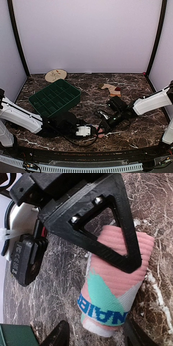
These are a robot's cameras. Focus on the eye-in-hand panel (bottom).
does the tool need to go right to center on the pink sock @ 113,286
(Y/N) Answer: Y.
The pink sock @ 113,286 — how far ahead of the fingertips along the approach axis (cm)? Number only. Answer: 2.1
